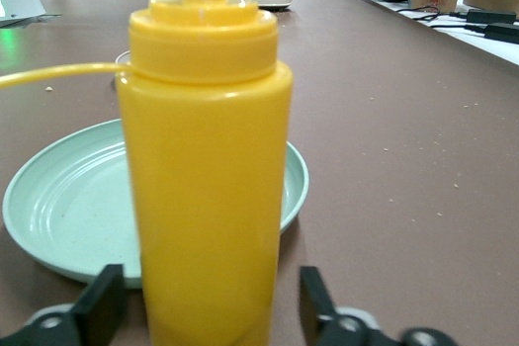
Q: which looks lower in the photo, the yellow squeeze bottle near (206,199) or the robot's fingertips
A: The robot's fingertips
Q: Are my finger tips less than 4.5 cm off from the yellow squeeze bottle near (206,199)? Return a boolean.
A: False
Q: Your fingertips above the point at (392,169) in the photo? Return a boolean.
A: False
